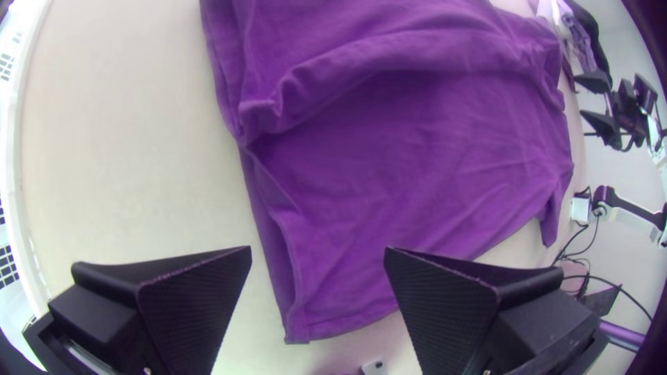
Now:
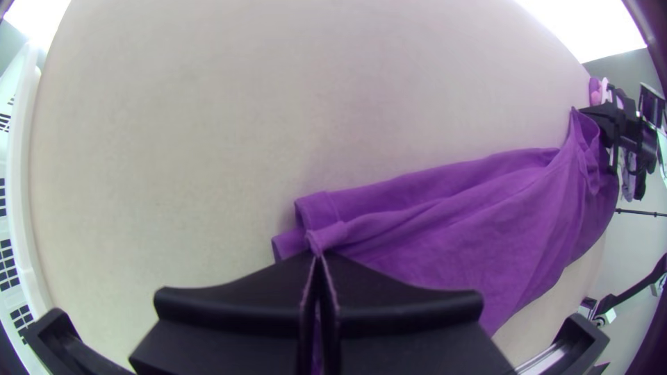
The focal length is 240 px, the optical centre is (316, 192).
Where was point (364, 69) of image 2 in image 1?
out of view
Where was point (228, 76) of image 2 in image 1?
out of view
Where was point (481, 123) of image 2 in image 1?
out of view
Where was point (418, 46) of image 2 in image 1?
out of view
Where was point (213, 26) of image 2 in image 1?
out of view
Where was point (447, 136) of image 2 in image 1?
out of view
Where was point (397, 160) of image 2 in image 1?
out of view
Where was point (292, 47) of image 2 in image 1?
out of view
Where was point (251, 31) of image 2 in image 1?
out of view
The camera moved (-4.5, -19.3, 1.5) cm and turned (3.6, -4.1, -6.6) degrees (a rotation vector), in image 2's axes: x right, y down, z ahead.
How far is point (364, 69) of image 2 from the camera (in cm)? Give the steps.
Same point in image 1: out of view, so can't triangulate
Estimated depth: about 13.4 cm
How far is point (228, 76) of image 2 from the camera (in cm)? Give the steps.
Same point in image 1: out of view, so can't triangulate
Estimated depth: about 12.0 cm
